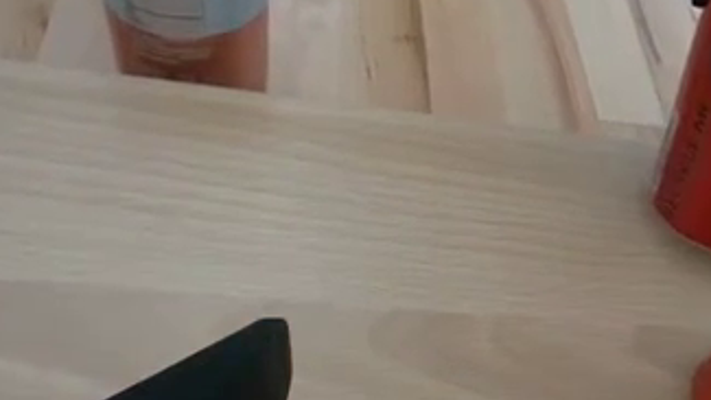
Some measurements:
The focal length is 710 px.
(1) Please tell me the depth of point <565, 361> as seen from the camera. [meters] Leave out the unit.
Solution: 0.245
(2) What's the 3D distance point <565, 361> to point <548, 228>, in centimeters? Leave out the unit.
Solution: 5.7
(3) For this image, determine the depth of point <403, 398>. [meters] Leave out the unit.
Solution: 0.234
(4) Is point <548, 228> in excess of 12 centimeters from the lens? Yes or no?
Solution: yes
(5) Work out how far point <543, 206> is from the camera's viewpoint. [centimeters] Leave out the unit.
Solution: 28.4
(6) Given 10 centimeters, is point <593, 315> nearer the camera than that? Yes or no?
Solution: no
